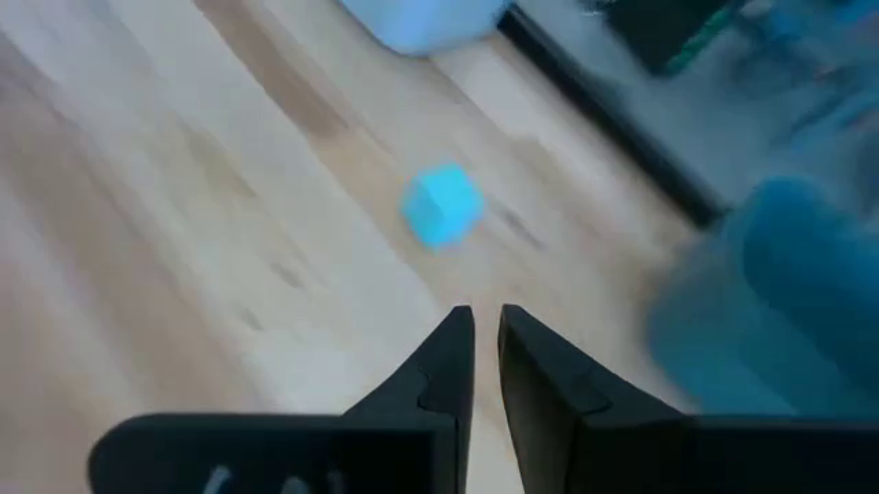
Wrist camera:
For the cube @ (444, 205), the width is 4 cm.
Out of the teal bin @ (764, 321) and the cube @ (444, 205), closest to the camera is the cube.
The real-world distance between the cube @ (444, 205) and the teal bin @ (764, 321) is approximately 25 cm.
